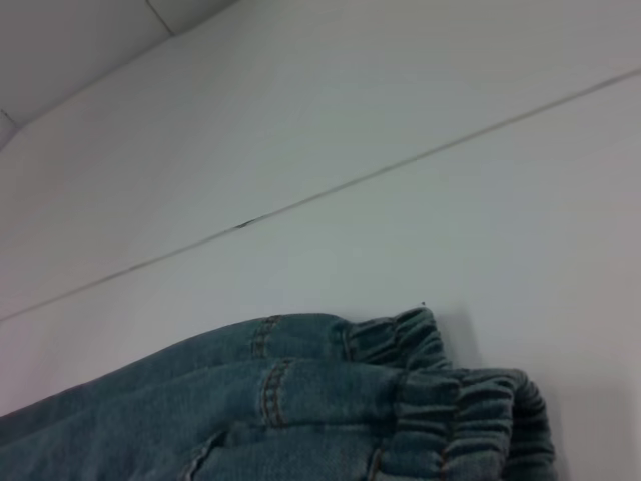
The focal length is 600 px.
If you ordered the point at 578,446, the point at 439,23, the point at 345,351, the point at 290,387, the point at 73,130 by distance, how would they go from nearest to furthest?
the point at 578,446, the point at 290,387, the point at 345,351, the point at 439,23, the point at 73,130

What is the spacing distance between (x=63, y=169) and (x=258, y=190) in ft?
1.485

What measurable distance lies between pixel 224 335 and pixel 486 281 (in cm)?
14.6

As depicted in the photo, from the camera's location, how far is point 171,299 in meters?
0.435

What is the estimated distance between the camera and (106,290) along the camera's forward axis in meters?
0.500

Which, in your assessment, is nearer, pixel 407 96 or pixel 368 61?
pixel 407 96

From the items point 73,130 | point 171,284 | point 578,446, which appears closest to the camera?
point 578,446

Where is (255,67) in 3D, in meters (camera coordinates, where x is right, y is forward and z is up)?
(-0.079, 0.687, 0.197)

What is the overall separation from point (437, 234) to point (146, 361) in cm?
19.0

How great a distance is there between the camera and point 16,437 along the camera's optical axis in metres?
0.411

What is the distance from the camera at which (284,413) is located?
0.240 metres

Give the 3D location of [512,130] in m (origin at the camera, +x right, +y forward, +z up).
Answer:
(0.109, 0.358, 0.065)

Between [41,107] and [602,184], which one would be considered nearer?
[602,184]

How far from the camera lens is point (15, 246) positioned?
704mm

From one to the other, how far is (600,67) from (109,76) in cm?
90.3

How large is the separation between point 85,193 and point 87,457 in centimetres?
43.4

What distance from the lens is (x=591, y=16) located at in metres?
0.397

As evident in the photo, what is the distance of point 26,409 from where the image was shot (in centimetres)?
42.8

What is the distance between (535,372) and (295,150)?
298 mm

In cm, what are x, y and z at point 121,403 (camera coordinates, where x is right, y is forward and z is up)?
(-11.0, 32.8, -8.7)

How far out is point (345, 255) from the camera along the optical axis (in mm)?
361

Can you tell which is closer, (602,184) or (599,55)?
(602,184)

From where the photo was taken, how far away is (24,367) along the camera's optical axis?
19.07 inches
